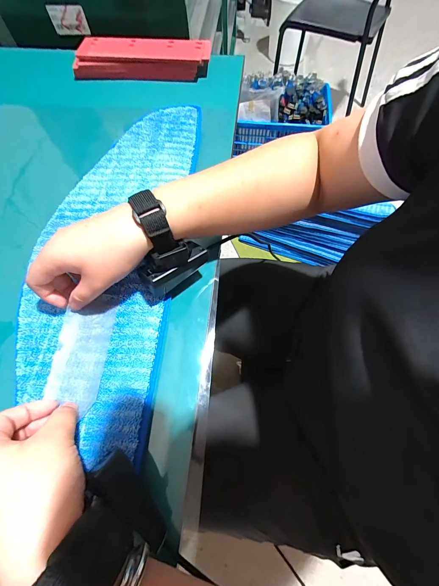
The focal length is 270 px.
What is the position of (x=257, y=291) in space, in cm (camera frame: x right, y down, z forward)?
(6.5, -0.3, 46.1)

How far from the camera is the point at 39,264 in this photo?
239 millimetres

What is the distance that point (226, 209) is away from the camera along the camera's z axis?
265 mm

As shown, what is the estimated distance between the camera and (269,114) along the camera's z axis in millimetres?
1230

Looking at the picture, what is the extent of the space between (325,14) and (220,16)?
0.693 metres

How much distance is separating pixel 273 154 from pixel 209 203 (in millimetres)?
93

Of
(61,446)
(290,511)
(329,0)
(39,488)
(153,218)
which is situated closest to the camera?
(39,488)

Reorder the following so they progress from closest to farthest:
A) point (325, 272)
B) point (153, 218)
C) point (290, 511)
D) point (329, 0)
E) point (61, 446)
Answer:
point (61, 446)
point (153, 218)
point (290, 511)
point (325, 272)
point (329, 0)

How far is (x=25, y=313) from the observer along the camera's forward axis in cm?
28.8

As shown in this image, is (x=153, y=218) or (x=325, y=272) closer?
(x=153, y=218)

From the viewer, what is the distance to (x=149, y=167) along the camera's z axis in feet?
1.241

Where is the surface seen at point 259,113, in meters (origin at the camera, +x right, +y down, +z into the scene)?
(0.179, -0.802, 1.222)

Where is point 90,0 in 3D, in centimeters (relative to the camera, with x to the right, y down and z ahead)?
(-29.0, -65.6, 61.1)

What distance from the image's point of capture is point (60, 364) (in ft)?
0.867

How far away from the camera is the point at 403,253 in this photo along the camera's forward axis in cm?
19.8

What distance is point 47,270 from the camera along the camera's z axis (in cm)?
23.9

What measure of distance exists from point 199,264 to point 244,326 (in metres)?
0.209

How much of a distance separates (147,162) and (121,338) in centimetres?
25.3

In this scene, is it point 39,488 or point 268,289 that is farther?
point 268,289

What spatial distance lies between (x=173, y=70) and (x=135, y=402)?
21.53 inches

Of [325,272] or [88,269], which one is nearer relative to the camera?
[88,269]

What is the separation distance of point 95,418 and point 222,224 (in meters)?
0.217

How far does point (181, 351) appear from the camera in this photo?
0.930 feet
